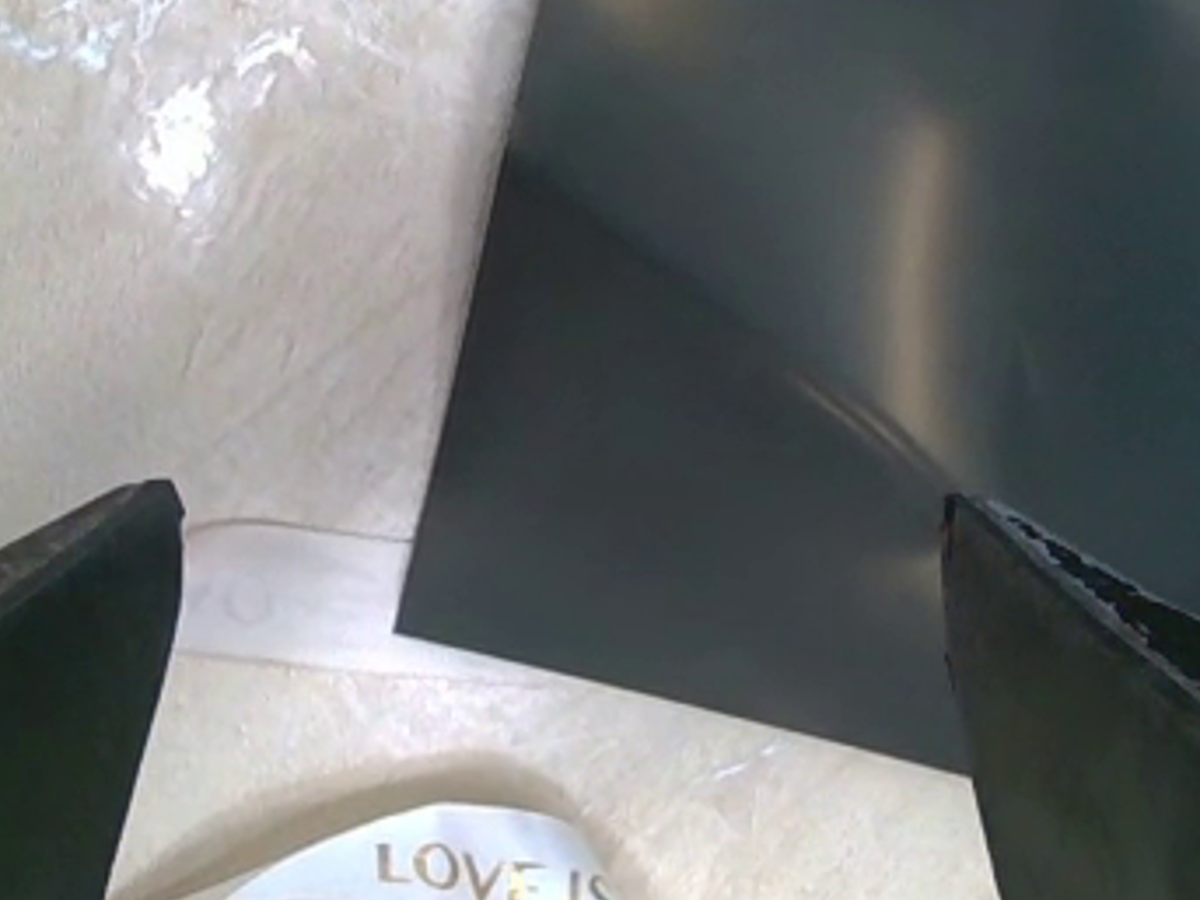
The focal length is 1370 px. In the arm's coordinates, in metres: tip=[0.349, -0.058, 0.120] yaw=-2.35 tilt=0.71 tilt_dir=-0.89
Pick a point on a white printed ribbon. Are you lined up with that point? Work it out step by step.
White printed ribbon: pixel (505, 877)
Spot straight below the gripper: (522, 349)
Offset right in the image ≈ -0.005 m
Offset up in the image ≈ -0.099 m
Image right, in the arm's axes = (cos(yaw), sin(yaw)) = (cos(-2.35), sin(-2.35)) = (-0.703, -0.711)
Image up, in the arm's axes = (-sin(yaw), cos(yaw)) = (0.711, -0.703)
Move = offset right × image right + offset up × image up = -0.005 × (-0.703, -0.711) + (-0.099) × (0.711, -0.703) = (-0.067, 0.073) m
Target = tip + move = (0.349, -0.058) + (-0.067, 0.073) = (0.282, 0.015) m
Distance to move = √((-0.067)² + 0.073²) = 0.099 m
Lined up (within 0.02 m)? 0.099 ≥ 0.02, so no
